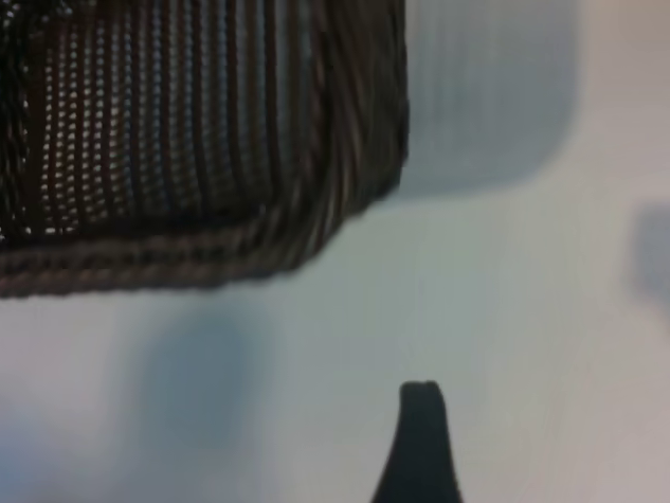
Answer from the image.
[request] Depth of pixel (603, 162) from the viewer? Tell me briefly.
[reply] Estimated at 30.7 centimetres.
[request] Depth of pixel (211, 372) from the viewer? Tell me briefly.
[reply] Estimated at 37.9 centimetres.
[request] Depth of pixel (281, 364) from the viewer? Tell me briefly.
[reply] Estimated at 35.7 centimetres.
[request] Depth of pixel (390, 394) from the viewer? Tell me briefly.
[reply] Estimated at 31.7 centimetres.
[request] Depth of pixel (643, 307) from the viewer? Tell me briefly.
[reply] Estimated at 27.5 centimetres.
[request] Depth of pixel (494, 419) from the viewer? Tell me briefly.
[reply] Estimated at 28.8 centimetres.
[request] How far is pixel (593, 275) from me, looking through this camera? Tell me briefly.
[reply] Around 29.0 centimetres.
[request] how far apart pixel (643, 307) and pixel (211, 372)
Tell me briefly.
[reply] Best guess: 26.8 centimetres.
